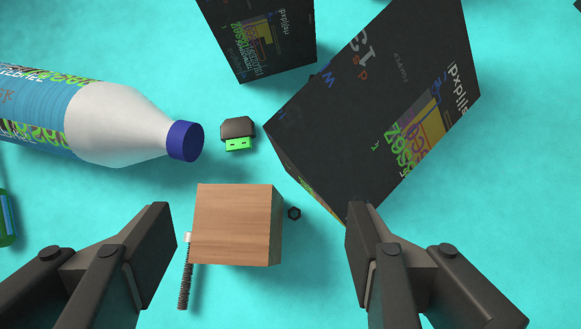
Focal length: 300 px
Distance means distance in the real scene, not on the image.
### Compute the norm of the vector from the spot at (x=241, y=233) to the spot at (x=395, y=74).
13.7cm

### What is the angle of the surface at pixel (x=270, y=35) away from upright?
0°

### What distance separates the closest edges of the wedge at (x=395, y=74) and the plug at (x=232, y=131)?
3.4cm

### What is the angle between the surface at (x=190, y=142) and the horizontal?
90°

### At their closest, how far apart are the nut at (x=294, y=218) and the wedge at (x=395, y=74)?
1.4cm

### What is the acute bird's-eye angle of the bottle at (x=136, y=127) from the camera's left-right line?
15°

